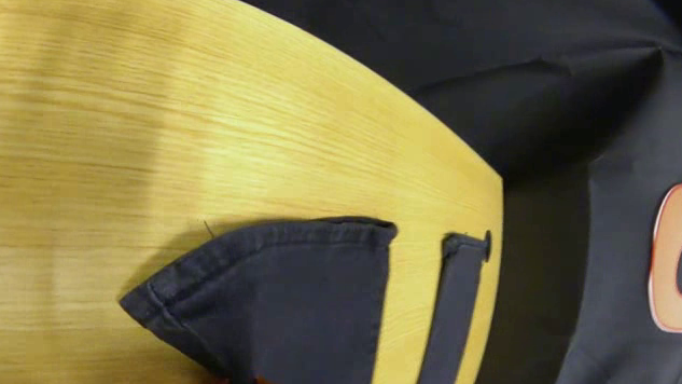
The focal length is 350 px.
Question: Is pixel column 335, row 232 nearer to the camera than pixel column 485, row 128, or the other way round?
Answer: pixel column 335, row 232

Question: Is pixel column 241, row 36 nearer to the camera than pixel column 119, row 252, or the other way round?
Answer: pixel column 119, row 252

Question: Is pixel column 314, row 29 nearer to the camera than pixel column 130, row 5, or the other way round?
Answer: pixel column 130, row 5

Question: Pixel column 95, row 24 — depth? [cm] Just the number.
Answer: 10.0

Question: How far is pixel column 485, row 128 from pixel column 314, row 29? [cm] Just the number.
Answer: 44.6

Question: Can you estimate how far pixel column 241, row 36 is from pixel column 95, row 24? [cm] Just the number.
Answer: 7.9

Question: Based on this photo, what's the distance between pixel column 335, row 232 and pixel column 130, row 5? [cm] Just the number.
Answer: 17.2

